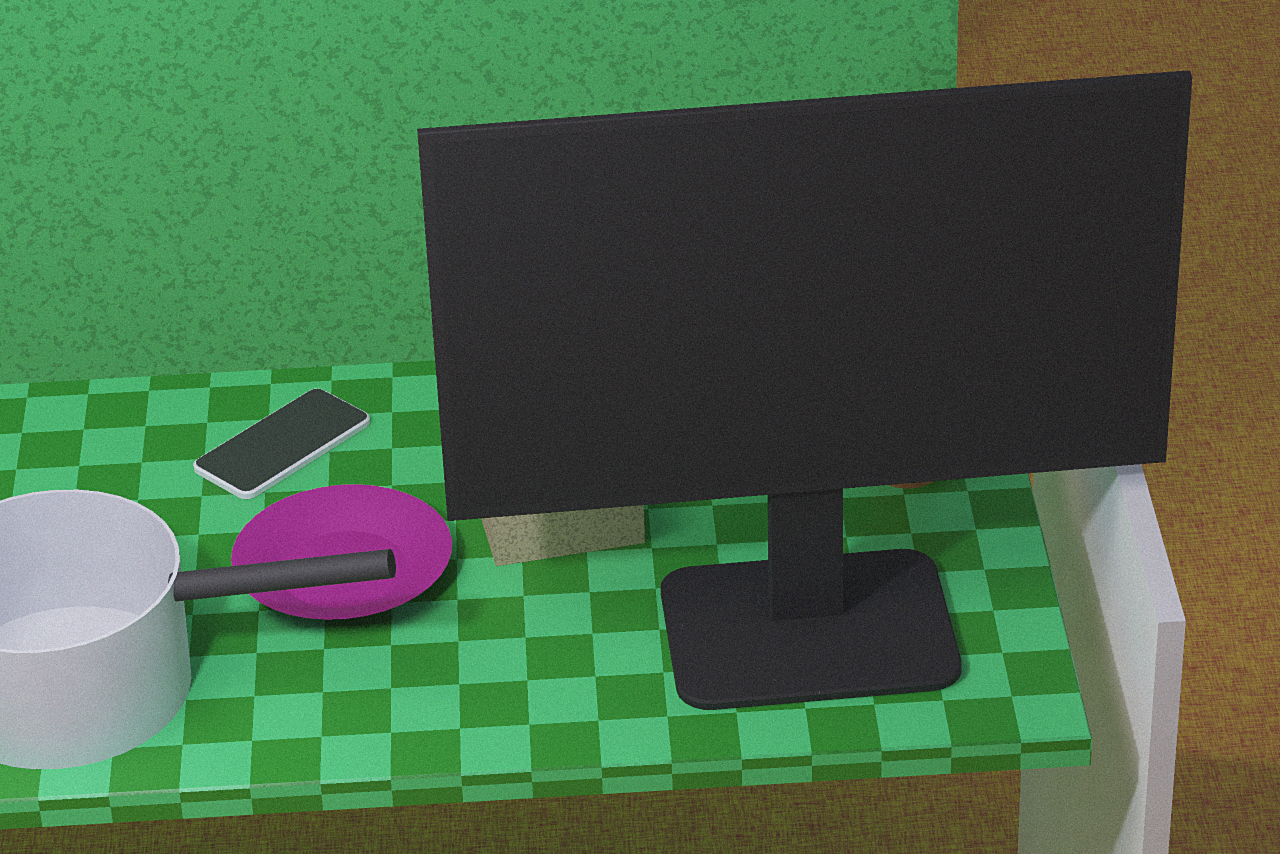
> What is the distance between the camera and the point at column 220, row 591 (cm)? Just the number.
268
> From where this photo was taken, how far away is the point at column 917, row 779 (cm)? Just the number.
379
> Estimate the camera's range to the point at column 933, row 387. (in cm) Just the number.
266
